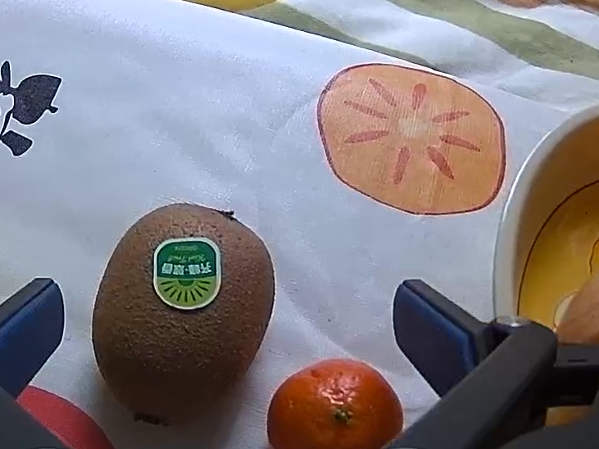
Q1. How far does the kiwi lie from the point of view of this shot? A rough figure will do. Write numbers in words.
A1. fifteen centimetres

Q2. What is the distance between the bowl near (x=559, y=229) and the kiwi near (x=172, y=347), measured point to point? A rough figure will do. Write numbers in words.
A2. fifteen centimetres

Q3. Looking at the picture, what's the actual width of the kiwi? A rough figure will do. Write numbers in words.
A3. five centimetres

